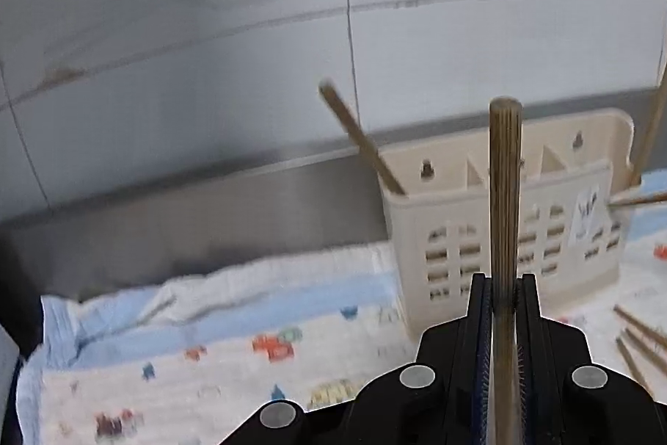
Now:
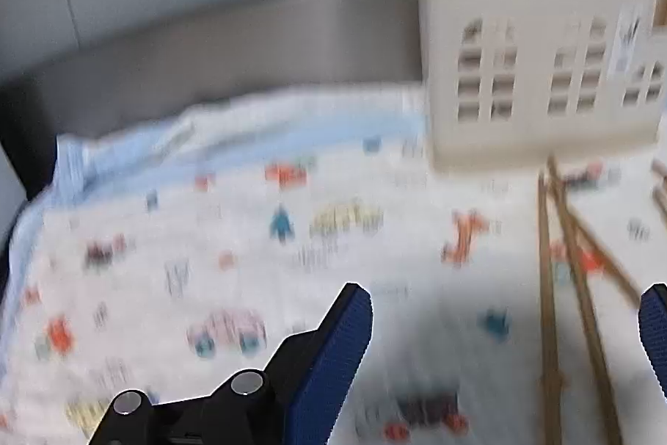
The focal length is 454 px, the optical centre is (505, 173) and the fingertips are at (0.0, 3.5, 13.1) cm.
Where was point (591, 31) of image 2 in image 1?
[550, 215]
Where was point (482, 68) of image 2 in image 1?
[449, 262]
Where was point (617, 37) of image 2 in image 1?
[575, 214]
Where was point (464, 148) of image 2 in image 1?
[438, 320]
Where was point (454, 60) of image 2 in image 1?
[421, 258]
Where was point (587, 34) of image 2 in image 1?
[546, 219]
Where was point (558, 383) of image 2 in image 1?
out of view
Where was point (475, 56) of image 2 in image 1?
[440, 253]
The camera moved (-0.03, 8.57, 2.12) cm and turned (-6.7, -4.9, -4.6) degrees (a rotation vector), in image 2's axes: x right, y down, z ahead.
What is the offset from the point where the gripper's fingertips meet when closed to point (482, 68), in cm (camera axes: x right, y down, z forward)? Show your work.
Match in image 1: (449, 262)
Lens distortion: small
Without the rotation = (449, 262) rotated by (6.7, 4.9, 4.6) degrees = (484, 204)
Shift in y = 204 - 68 = 136 px
Pixels from centre = 204 - 173 = 31 px
Depth = (focal length × move down - pixels from centre × move ahead) / shift = (454 × 8.57 - 31 × 2.12) / 136 = (3890.78 - 65.72) / 136 = 3825.06 / 136 = 28.1 cm
Right of the camera = (x - centre x) × depth / focal length = (482 - 505) × 28.1 / 454 = -1.4 cm
Down from the camera = (y - centre y) × depth / focal length = (68 - 173) × 28.1 / 454 = -6.5 cm
Offset = (right, down, depth) - fingertips = (-1.4, -6.5, 28.1) - (0.0, 3.5, 13.1) = (-1.4, -10.0, 15.0) cm
Between the fingers? no
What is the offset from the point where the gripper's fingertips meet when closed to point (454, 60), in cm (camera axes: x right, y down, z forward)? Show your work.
Match in image 1: (421, 258)
Lens distortion: small
Without the rotation = (421, 258) rotated by (6.7, 4.9, 4.6) degrees = (457, 198)
Shift in y = 198 - 60 = 138 px
Pixels from centre = 198 - 173 = 25 px
Depth = (focal length × move down - pixels from centre × move ahead) / shift = (454 × 8.57 - 25 × 2.12) / 138 = (3890.78 - 53) / 138 = 3837.78 / 138 = 27.8 cm
Right of the camera ≈ -3.2 cm
Down from the camera ≈ -7.1 cm
Offset = (right, down, depth) - fingertips = (-3.2, -7.1, 27.8) - (0.0, 3.5, 13.1) = (-3.2, -10.6, 14.7) cm
Between the fingers? no
